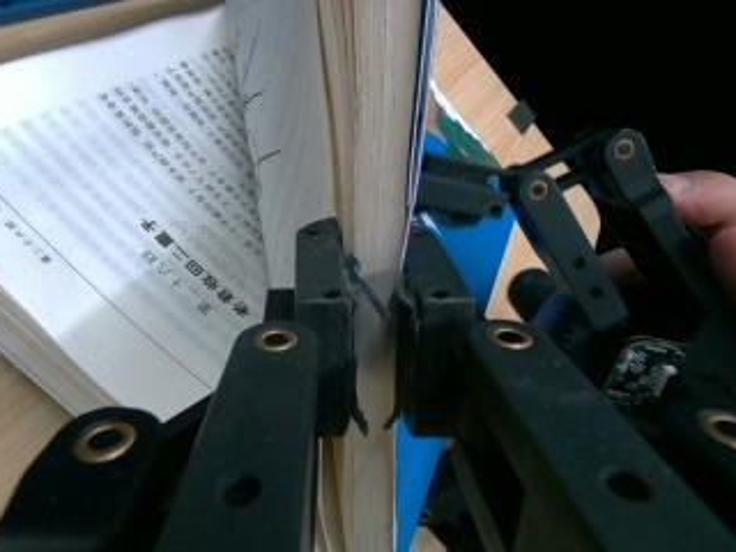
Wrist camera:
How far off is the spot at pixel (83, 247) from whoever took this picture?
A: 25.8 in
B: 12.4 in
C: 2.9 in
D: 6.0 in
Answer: D
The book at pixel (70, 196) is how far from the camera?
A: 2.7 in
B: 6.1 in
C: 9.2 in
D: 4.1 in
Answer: B
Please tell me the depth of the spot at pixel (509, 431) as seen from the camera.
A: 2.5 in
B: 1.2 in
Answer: A
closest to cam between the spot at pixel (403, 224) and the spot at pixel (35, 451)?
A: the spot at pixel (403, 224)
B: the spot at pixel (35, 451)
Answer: A
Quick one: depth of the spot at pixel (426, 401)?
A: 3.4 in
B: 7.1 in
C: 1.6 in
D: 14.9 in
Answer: A
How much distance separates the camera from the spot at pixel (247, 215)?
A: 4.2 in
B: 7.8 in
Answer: B
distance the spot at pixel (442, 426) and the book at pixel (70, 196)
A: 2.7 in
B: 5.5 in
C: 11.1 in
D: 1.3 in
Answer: B
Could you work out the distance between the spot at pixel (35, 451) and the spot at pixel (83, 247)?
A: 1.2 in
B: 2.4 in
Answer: B
